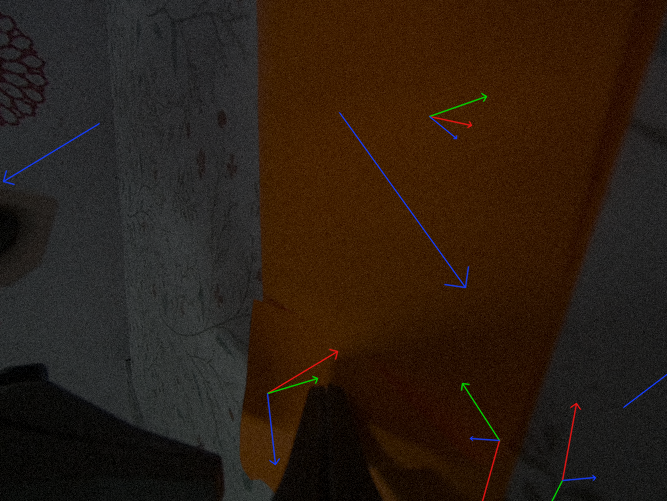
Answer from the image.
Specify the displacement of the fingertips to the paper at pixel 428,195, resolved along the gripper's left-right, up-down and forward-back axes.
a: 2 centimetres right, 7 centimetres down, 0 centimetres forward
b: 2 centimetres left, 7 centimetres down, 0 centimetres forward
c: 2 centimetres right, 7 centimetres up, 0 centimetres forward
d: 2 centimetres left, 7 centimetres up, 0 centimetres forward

c: 2 centimetres right, 7 centimetres up, 0 centimetres forward

